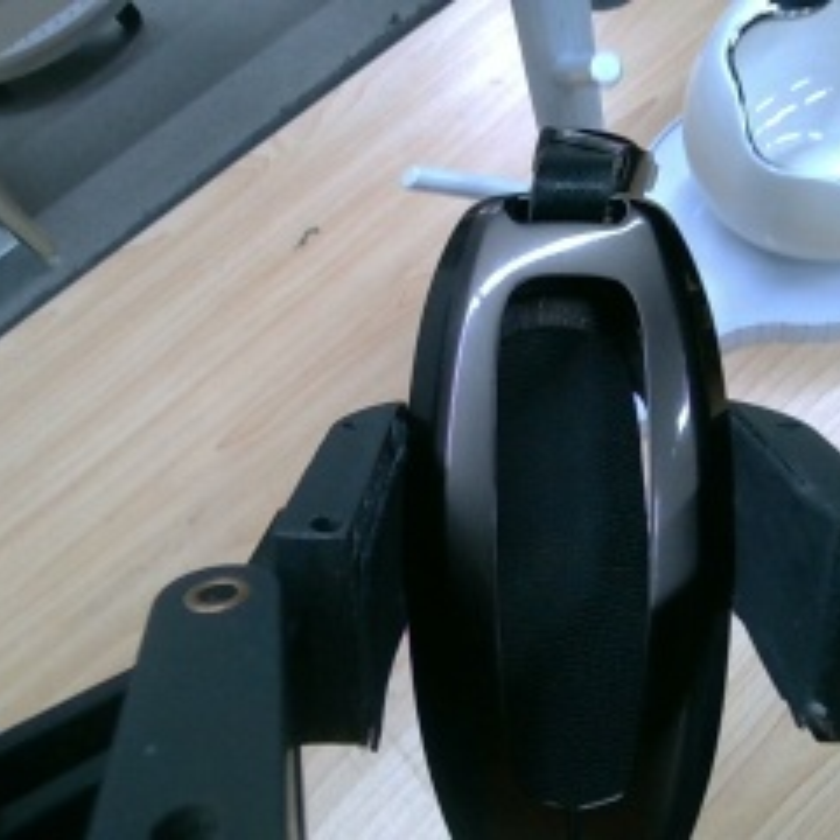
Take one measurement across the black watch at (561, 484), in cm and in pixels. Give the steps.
True size ≈ 4.0 cm
Endpoints: (411, 484), (726, 484)
Size in pixels = 726 − 411 = 315 px
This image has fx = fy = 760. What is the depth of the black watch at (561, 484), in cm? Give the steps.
Distance = focal length × true size / size in pixels = 760 × 4.0 / 315 = 9.7 cm
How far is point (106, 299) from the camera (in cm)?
47.4
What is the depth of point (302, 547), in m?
0.073
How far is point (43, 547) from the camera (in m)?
0.399
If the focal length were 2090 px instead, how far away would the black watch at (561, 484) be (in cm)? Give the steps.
Distance = focal length × true size / size in pixels = 2090 × 4.0 / 315 = 26.5 cm
